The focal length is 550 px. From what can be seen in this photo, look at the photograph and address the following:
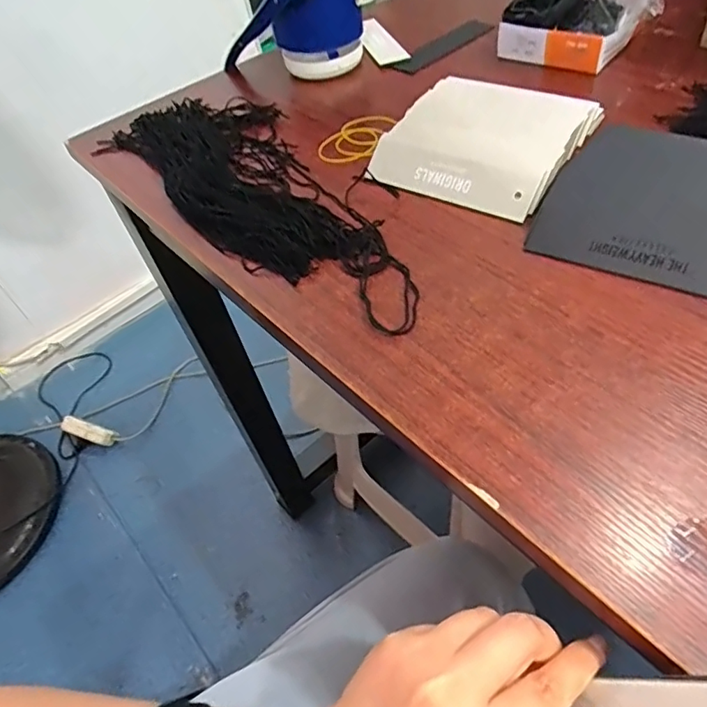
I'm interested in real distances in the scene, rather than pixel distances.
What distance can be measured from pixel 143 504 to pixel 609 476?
3.480 ft

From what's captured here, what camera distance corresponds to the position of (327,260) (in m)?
0.357

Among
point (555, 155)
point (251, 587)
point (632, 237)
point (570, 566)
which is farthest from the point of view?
point (251, 587)

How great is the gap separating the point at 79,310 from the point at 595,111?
1228 millimetres

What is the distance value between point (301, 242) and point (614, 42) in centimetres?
34.6

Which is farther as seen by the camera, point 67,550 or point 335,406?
point 67,550

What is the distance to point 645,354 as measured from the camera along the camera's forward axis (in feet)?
0.914

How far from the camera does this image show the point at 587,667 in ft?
0.690

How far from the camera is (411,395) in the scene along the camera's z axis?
278 mm

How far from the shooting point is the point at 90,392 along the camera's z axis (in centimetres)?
134.3

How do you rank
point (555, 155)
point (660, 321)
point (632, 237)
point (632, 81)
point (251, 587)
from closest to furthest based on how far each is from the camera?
1. point (660, 321)
2. point (632, 237)
3. point (555, 155)
4. point (632, 81)
5. point (251, 587)

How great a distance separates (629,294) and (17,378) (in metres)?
1.417

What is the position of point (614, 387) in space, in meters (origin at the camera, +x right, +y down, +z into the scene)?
(0.127, 0.016, 0.269)

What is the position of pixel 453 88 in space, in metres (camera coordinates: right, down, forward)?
(0.082, -0.217, 0.453)

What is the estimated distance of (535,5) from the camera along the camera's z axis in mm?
500

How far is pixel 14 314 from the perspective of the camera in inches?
47.72

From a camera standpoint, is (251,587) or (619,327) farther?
(251,587)

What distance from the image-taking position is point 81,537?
1067mm

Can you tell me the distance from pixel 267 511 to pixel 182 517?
18.0 cm

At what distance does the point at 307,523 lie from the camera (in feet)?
3.294

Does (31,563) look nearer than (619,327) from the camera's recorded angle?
No

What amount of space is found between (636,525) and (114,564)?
1.046 m

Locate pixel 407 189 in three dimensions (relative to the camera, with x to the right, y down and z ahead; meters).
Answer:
(0.038, -0.117, 0.395)
